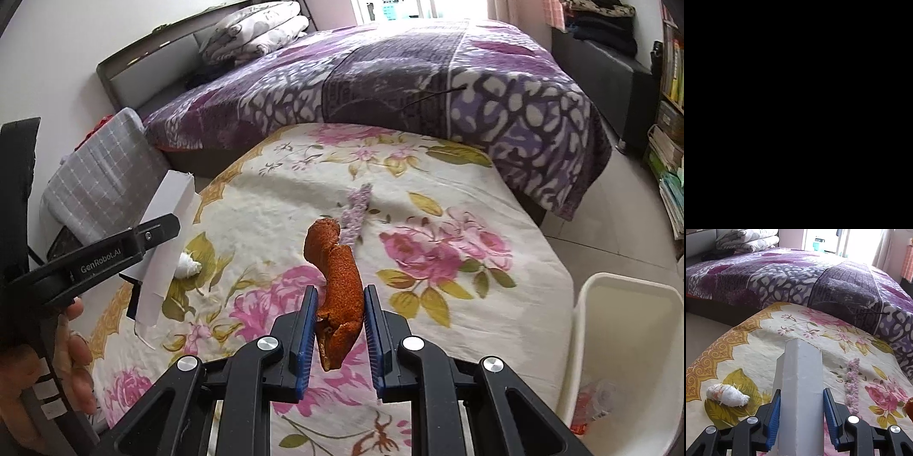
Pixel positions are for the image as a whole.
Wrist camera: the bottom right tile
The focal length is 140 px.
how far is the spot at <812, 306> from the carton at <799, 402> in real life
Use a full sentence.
The straight-line distance between the carton at <799, 402> and the spot at <812, 306> is 451mm.
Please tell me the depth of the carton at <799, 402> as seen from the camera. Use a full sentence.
Along the camera's viewing axis, the carton at <799, 402> is 96mm out.
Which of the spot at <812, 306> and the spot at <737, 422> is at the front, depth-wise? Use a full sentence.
In this photo, of the spot at <812, 306> and the spot at <737, 422>, the one closer to the camera is the spot at <737, 422>.
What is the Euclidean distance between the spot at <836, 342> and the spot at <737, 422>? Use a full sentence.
The distance of the spot at <836, 342> from the spot at <737, 422> is about 297mm.
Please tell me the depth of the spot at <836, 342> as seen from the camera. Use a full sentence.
The depth of the spot at <836, 342> is 365mm.
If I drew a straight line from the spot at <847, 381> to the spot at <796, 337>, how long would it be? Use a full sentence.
The vector from the spot at <847, 381> to the spot at <796, 337> has a length of 164mm.
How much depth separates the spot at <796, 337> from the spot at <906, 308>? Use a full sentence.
The depth of the spot at <906, 308> minus the depth of the spot at <796, 337> comes out to 104mm.
